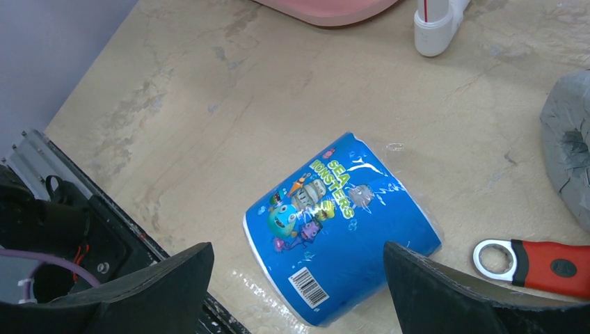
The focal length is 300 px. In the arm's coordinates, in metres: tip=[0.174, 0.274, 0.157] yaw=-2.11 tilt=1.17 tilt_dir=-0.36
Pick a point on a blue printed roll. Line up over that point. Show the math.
Blue printed roll: pixel (320, 224)
Spot straight below the gripper: (323, 255)
Offset right in the image ≈ 0.000 m
Offset up in the image ≈ 0.018 m
Image right, in the arm's axes = (cos(yaw), sin(yaw)) = (cos(-2.11), sin(-2.11)) = (-0.513, -0.858)
Image up, in the arm's axes = (-sin(yaw), cos(yaw)) = (0.858, -0.513)
Move = offset right × image right + offset up × image up = 0.000 × (-0.513, -0.858) + 0.018 × (0.858, -0.513) = (0.015, -0.009) m
Goal = tip + move = (0.174, 0.274) + (0.015, -0.009) = (0.189, 0.265) m
Distance to move = √(0.015² + (-0.009)²) = 0.017 m
Lined up before the move (within 0.02 m)? 0.017 < 0.02, so yes
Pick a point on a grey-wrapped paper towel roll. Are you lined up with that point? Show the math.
Grey-wrapped paper towel roll: pixel (566, 109)
Spot straight below the gripper: (323, 255)
Offset right in the image ≈ 0.159 m
Offset up in the image ≈ 0.089 m
Image right, in the arm's axes = (cos(yaw), sin(yaw)) = (cos(-2.11), sin(-2.11)) = (-0.513, -0.858)
Image up, in the arm's axes = (-sin(yaw), cos(yaw)) = (0.858, -0.513)
Move = offset right × image right + offset up × image up = 0.159 × (-0.513, -0.858) + 0.089 × (0.858, -0.513) = (-0.005, -0.182) m
Goal = tip + move = (0.174, 0.274) + (-0.005, -0.182) = (0.169, 0.092) m
Distance to move = √((-0.005)² + (-0.182)²) = 0.182 m
Lined up (within 0.02 m)? 0.182 ≥ 0.02, so no
